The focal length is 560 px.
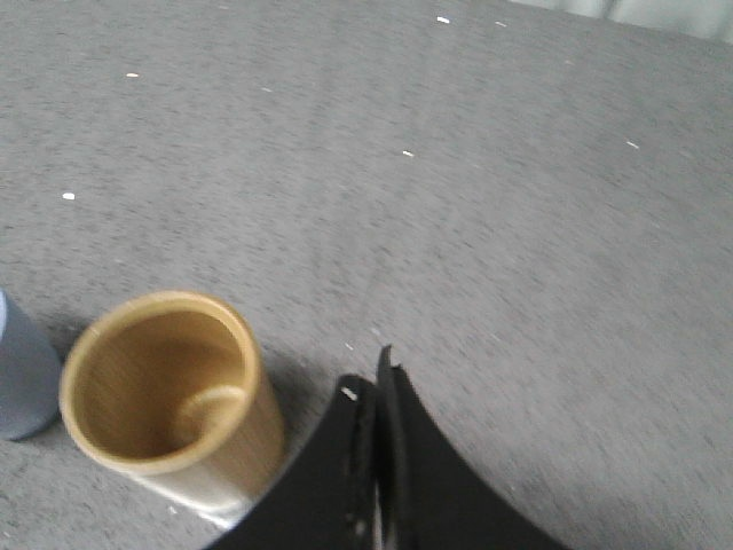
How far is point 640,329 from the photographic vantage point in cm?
40.0

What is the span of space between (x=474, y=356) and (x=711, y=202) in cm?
24.6

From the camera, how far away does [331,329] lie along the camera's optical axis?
39.6cm

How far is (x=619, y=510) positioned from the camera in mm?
338

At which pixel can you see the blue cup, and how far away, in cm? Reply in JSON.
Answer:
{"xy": [21, 371], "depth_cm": 31.0}

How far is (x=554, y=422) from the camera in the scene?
0.365m

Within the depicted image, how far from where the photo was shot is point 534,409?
369 mm

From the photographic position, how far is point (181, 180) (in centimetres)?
46.3

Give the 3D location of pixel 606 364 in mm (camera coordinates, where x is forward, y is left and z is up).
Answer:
(386, -165, -70)

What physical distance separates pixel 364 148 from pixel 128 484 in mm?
307

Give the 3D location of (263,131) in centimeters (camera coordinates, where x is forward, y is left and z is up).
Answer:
(49.4, 8.6, 11.4)

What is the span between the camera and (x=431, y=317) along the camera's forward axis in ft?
1.320

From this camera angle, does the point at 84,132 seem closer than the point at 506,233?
No

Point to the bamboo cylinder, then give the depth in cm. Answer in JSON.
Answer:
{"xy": [173, 401], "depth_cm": 33.0}

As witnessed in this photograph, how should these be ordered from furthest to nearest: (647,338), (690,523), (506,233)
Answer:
(506,233)
(647,338)
(690,523)

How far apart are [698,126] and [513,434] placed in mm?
338

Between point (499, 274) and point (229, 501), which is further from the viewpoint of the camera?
point (499, 274)

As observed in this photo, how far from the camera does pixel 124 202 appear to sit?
17.76 inches

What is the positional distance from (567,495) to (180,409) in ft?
0.780
